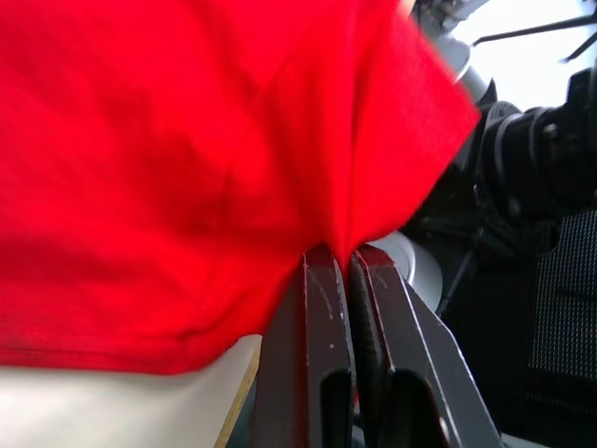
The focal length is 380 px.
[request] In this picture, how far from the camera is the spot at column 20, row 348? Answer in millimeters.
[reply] It's about 109 millimeters away.
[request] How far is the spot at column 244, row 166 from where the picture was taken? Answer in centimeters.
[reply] It's about 10.6 centimeters away.
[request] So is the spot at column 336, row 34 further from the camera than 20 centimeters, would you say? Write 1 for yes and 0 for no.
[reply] 0
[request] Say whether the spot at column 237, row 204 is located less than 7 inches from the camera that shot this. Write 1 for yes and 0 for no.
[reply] 1
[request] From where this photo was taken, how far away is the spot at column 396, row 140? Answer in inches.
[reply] About 3.5 inches from the camera.
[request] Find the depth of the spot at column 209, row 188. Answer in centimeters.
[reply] Close to 11.3 centimeters.
